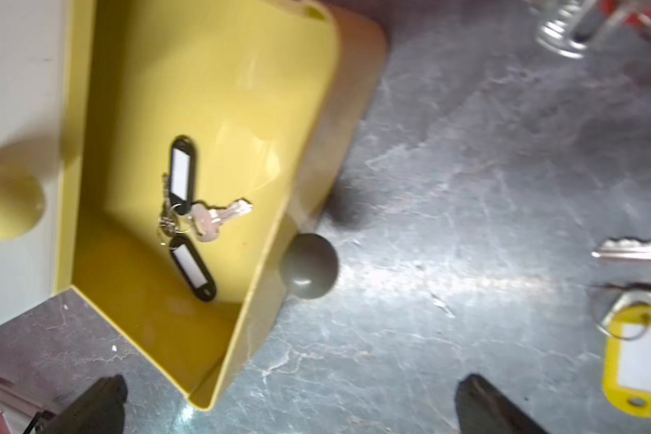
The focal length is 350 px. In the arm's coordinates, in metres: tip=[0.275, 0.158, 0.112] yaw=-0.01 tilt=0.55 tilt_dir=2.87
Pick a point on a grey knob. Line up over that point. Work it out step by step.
Grey knob: pixel (306, 265)
Spot straight below the gripper: (390, 246)
Gap right in the picture ~ -0.025 m
Gap up in the picture ~ 0.004 m
Picture right, in the arm's axes = (cos(yaw), sin(yaw)) = (cos(-0.01), sin(-0.01)) = (1.000, -0.010)
Picture up, in the arm's axes = (-sin(yaw), cos(yaw)) = (0.010, 1.000)
Move = gap right * picture right + gap up * picture up = -0.025 * (1.000, -0.010) + 0.004 * (0.010, 1.000) = (-0.025, 0.004) m
Goal = tip + move = (0.275, 0.158) + (-0.025, 0.004) = (0.250, 0.162) m
Length of the move = sqrt((-0.025)**2 + 0.004**2) = 0.025 m
Already lined up (within 0.02 m)? 0.025 >= 0.02, so no
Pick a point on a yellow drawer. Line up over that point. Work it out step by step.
Yellow drawer: pixel (200, 72)
Spot straight below the gripper: (390, 246)
Gap right in the picture ~ -0.113 m
Gap up in the picture ~ 0.078 m
Picture right, in the arm's axes = (cos(yaw), sin(yaw)) = (cos(-0.01), sin(-0.01)) = (1.000, -0.010)
Picture up, in the arm's axes = (-sin(yaw), cos(yaw)) = (0.010, 1.000)
Move = gap right * picture right + gap up * picture up = -0.113 * (1.000, -0.010) + 0.078 * (0.010, 1.000) = (-0.112, 0.079) m
Goal = tip + move = (0.275, 0.158) + (-0.112, 0.079) = (0.163, 0.237) m
Length of the move = sqrt((-0.112)**2 + 0.079**2) = 0.137 m
Already lined up (within 0.02 m)? 0.137 >= 0.02, so no
